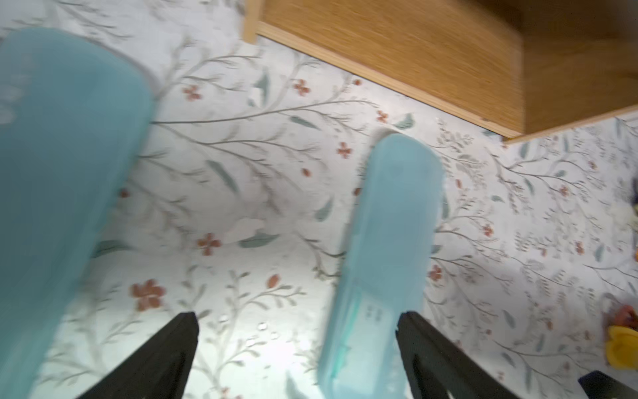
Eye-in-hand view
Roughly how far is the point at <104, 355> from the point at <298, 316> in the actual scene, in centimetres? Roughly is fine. 12 centimetres
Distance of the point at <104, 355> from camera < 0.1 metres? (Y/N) N
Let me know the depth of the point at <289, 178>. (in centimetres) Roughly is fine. 18 centimetres
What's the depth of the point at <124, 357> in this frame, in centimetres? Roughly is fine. 13 centimetres
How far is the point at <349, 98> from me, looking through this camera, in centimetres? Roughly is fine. 20 centimetres
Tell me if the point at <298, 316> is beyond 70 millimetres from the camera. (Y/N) Y
